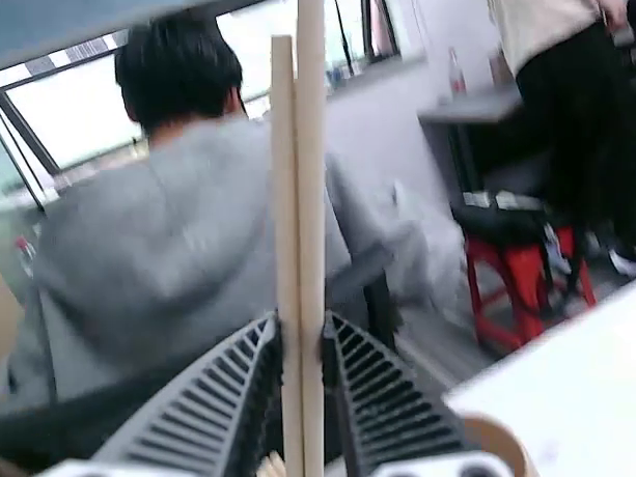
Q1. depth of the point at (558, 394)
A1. It's roughly 487 millimetres from the lens.

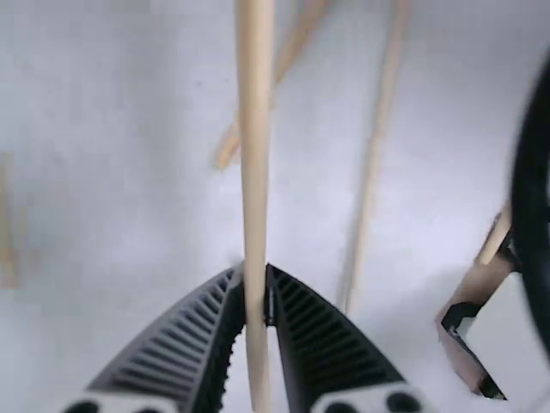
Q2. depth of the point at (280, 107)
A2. It's roughly 151 millimetres from the lens.

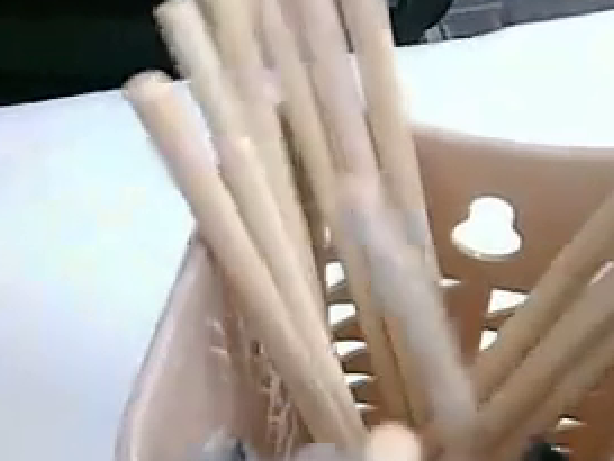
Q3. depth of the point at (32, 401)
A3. It's roughly 298 millimetres from the lens.

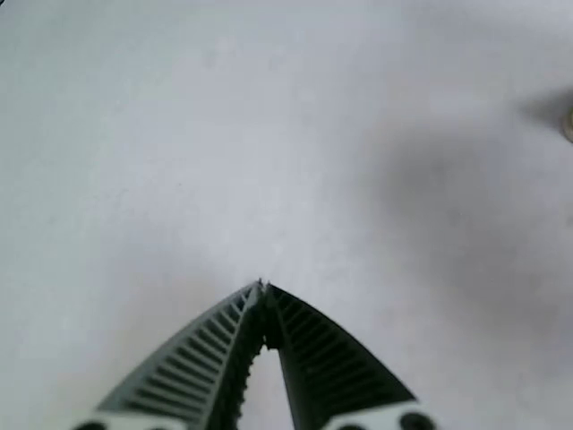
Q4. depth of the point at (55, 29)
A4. It's roughly 407 millimetres from the lens.

